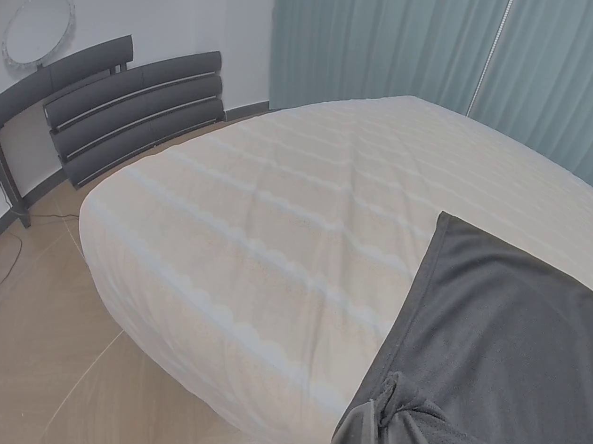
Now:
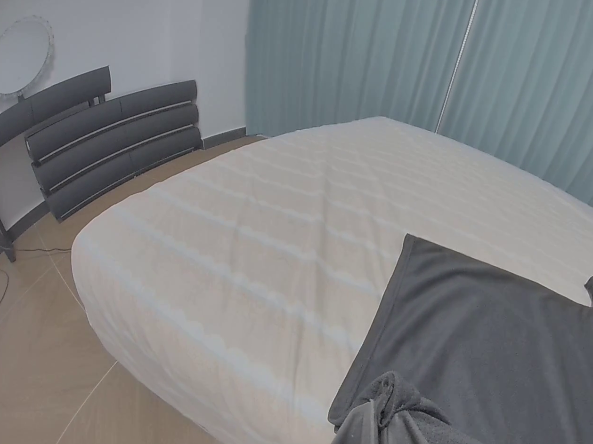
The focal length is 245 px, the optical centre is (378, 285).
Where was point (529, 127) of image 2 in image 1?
[563, 120]
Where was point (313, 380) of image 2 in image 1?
[333, 366]
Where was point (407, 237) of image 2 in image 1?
[442, 215]
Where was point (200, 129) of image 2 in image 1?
[223, 100]
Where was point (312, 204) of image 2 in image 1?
[340, 173]
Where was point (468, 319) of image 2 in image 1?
[505, 310]
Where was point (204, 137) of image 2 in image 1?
[226, 109]
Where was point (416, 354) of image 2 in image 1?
[451, 344]
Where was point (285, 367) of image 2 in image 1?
[301, 348]
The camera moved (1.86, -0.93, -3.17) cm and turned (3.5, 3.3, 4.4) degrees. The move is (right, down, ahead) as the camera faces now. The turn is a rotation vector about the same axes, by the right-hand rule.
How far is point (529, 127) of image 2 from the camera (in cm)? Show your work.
In image 1: (563, 120)
Lens distortion: too large to triangulate
Depth by eye: about 118.8 cm
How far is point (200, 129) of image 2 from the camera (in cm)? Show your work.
In image 1: (223, 100)
Lens distortion: too large to triangulate
Depth by eye: about 147.1 cm
